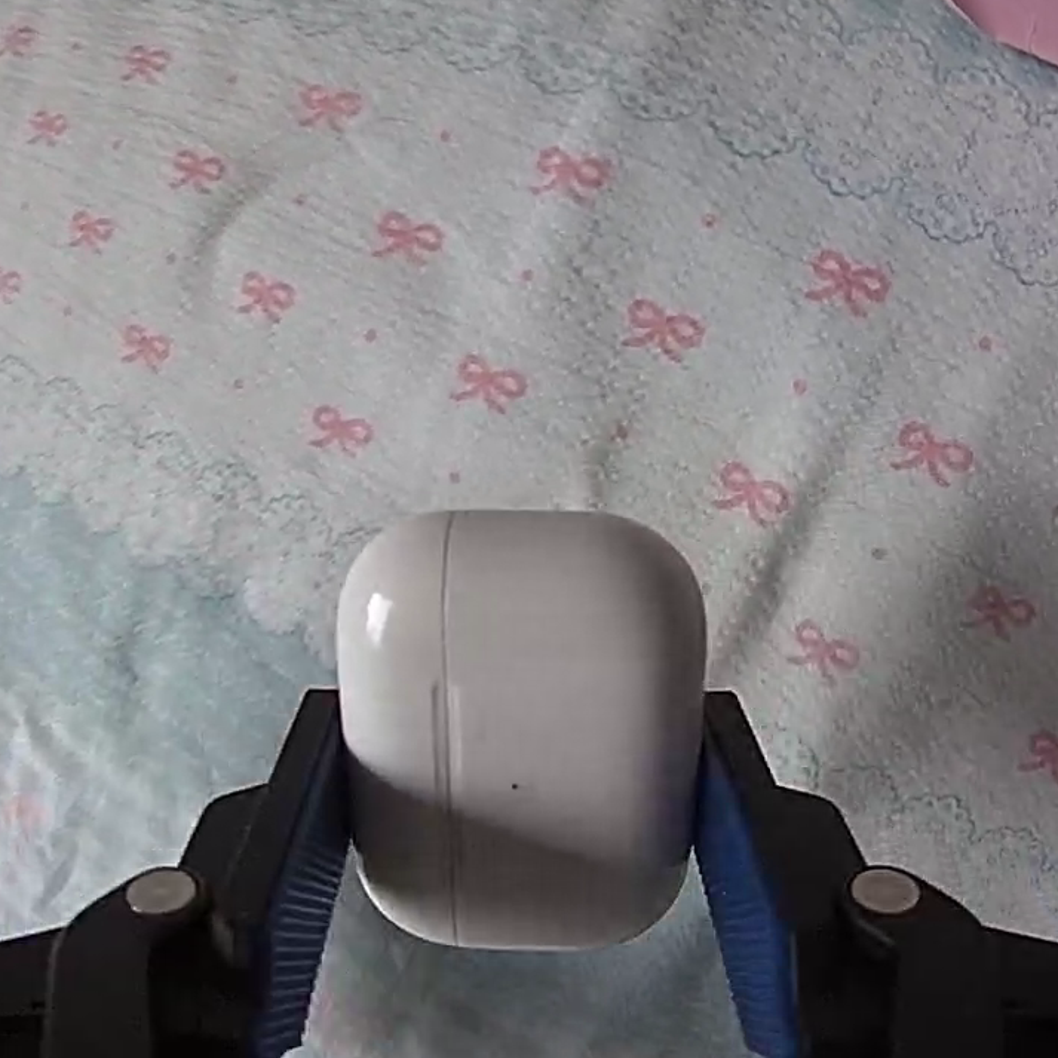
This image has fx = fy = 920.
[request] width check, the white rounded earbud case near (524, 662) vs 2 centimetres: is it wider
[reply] yep
